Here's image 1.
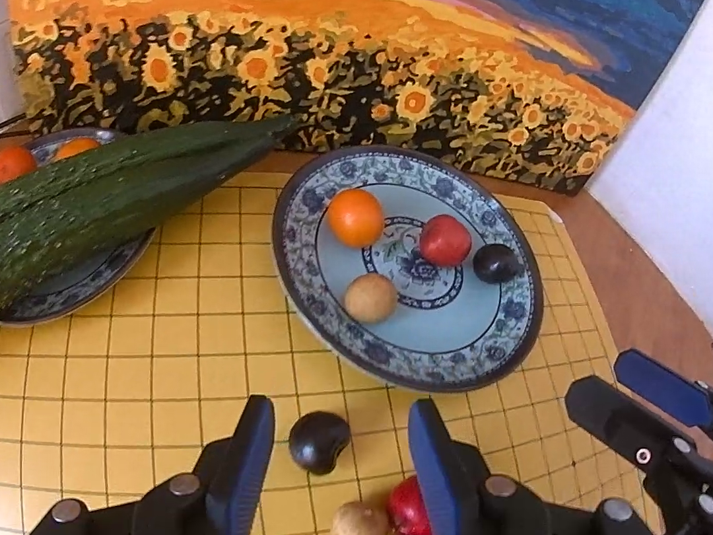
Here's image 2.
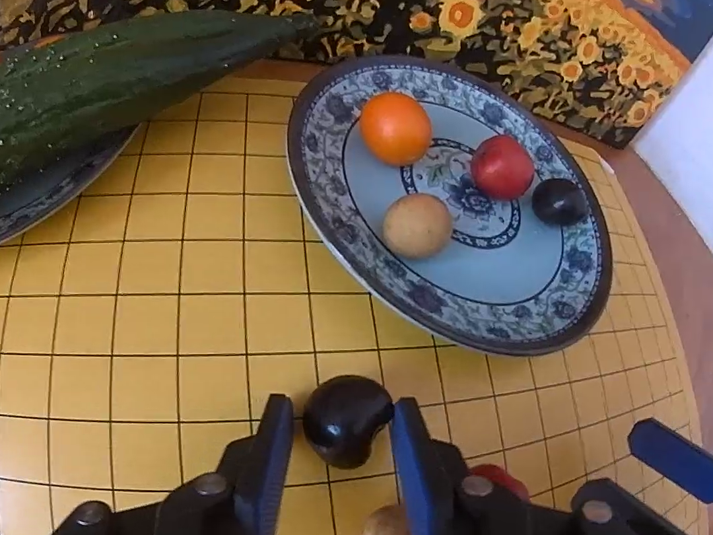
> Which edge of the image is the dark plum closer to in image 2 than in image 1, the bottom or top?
Top
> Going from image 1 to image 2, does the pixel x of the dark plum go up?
Yes
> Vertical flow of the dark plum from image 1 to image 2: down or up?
Up
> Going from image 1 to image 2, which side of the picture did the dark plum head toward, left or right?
Right
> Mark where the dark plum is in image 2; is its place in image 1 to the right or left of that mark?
Left
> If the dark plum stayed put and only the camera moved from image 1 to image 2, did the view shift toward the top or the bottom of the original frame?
The bottom
